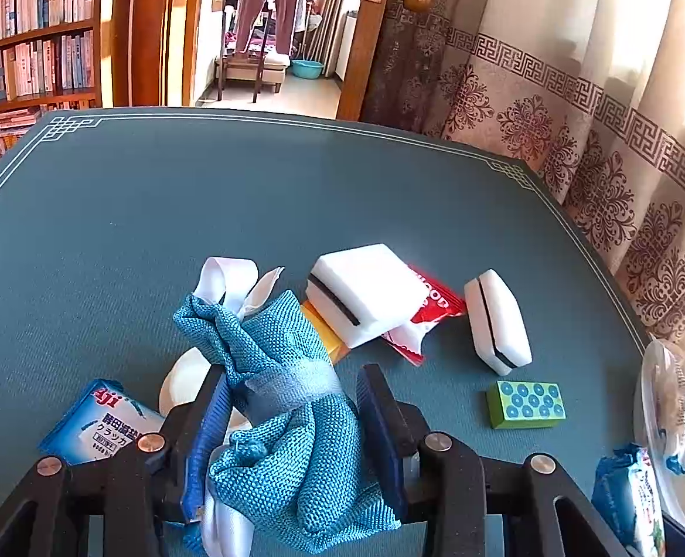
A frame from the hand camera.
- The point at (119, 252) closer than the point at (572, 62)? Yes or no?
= Yes
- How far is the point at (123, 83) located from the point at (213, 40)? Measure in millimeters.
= 1805
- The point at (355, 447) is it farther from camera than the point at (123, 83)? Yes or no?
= No
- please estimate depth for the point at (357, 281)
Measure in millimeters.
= 182
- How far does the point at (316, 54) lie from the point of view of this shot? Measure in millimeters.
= 3556
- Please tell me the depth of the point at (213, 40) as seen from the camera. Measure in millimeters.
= 2309
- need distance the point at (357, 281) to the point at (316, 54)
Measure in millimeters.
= 4244
